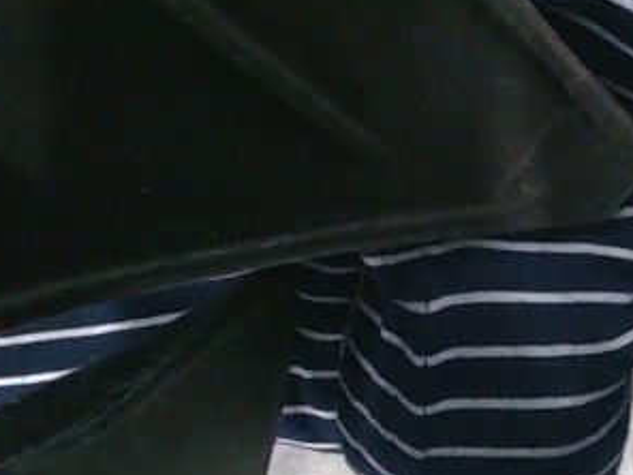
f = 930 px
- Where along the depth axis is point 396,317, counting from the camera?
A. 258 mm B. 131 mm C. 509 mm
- B.
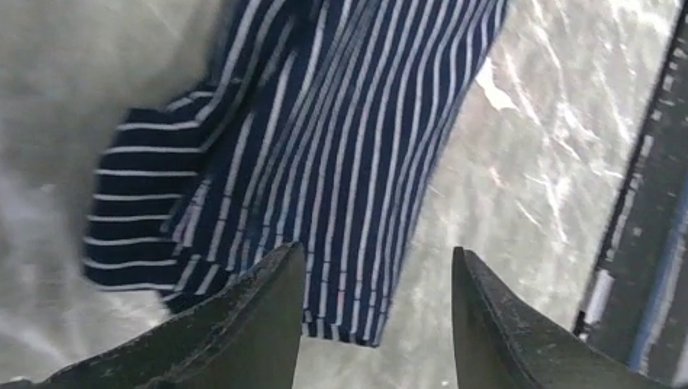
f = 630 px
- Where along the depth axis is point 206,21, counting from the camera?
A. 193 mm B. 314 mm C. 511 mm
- A.
